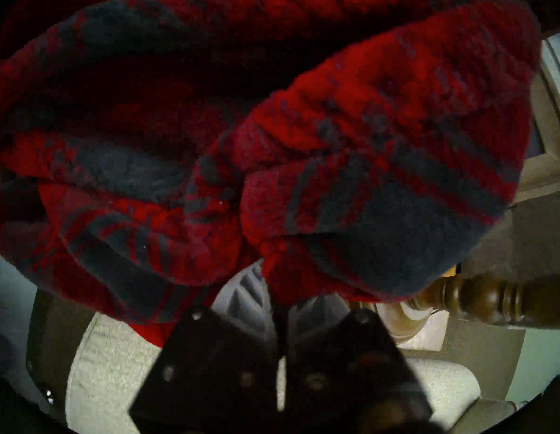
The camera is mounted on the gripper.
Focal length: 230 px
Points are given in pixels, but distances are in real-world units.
| straight-line distance pixel x=448, y=375 to pixel x=479, y=283 | 41.0 cm. |
| farther from lens, pixel x=460, y=378 or pixel x=450, y=400 | Pixel x=460, y=378. |
| pixel x=448, y=375 vs pixel x=479, y=283 nearer camera | Pixel x=479, y=283. |
| pixel x=419, y=325 range from camera | 39.2 cm. |
| camera range to pixel x=452, y=398 | 41.3 cm. |
| camera-to-pixel x=475, y=388 distance | 46.2 cm. |
| 3D distance between pixel x=419, y=325 and pixel x=475, y=388 | 37.9 cm. |
